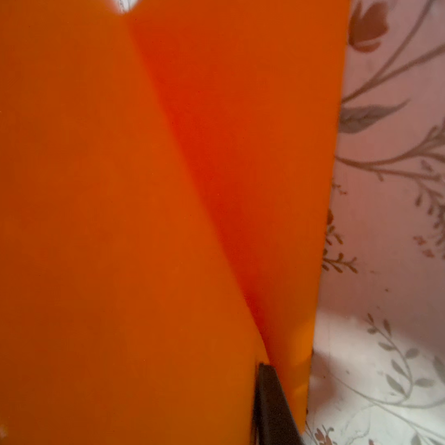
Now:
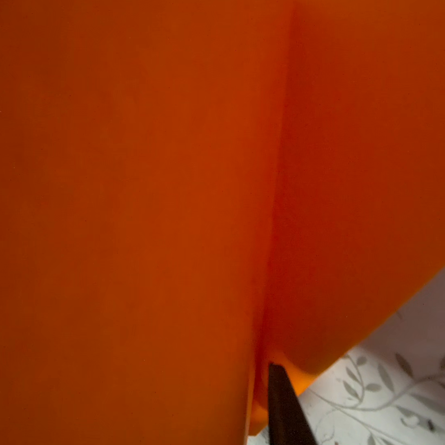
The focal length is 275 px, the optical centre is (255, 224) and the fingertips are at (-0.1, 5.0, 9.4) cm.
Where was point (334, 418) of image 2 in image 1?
[370, 414]
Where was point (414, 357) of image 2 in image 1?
out of view
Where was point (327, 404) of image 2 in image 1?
[363, 399]
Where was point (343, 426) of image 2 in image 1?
[381, 423]
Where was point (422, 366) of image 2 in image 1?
out of view
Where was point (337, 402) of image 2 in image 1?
[376, 397]
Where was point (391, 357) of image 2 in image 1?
out of view
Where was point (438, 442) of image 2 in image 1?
out of view
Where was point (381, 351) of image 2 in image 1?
[438, 343]
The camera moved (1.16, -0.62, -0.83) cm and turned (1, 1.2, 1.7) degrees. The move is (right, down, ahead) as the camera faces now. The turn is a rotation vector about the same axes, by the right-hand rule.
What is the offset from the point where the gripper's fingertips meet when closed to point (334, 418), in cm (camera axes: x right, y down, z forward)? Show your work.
In image 1: (370, 414)
Lens distortion: small
Corrected for the turn = (370, 414) rotated by (-1, -1.2, -1.7) degrees = (370, 416)
Disparity in x = 370 - 334 = 36 px
Pixels from centre = 370 - 255 = 115 px
Depth = (focal length · move right - pixels from centre · move ahead) / disparity = (275 · 1.16 - 115 · (-0.83)) / 36 = (319 - (-95.45)) / 36 = 414.45 / 36 = 11.5 cm
Right of the camera ≈ 3.3 cm
Down from the camera ≈ 7.6 cm
From the fingertips = (right, down, depth) - fingertips = (3.3, 7.6, 11.5) - (-0.1, 5.0, 9.4) = (3.4, 2.6, 2.1) cm
Between the fingers? no
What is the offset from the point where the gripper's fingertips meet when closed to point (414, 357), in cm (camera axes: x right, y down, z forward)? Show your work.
In image 1: out of view, so can't triangulate
Estimated depth ≈ 7.7 cm
Right of the camera ≈ 4.5 cm
Down from the camera ≈ 3.5 cm
From the fingertips = (right, down, depth) - fingertips = (4.5, 3.5, 7.7) - (-0.1, 5.0, 9.4) = (4.6, -1.5, -1.7) cm
Between the fingers? no
